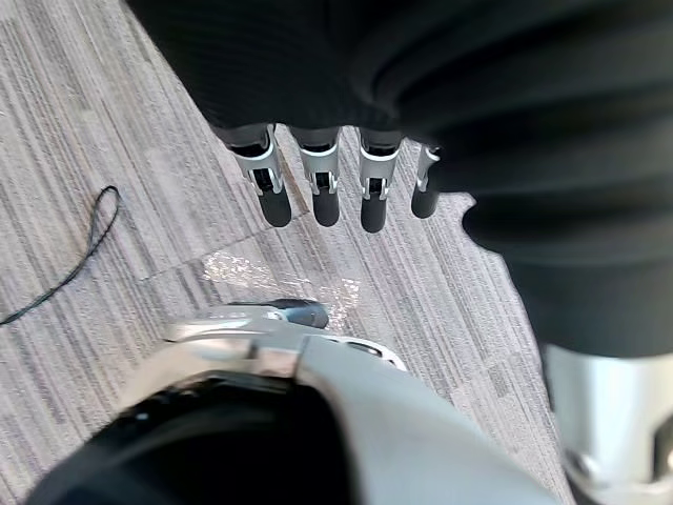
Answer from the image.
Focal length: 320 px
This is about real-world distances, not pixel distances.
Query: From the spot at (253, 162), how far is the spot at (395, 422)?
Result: From the spot at (253, 162) to the spot at (395, 422) it is 10.6 cm.
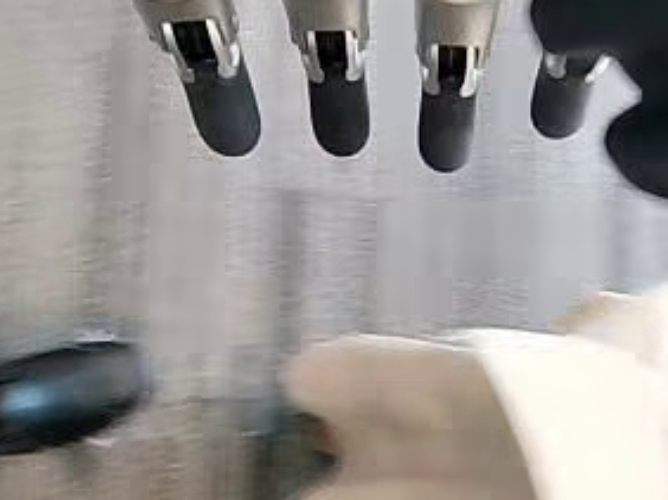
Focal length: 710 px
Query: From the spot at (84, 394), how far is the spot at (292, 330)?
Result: From the spot at (84, 394) to the spot at (292, 330) it is 16.8 cm.
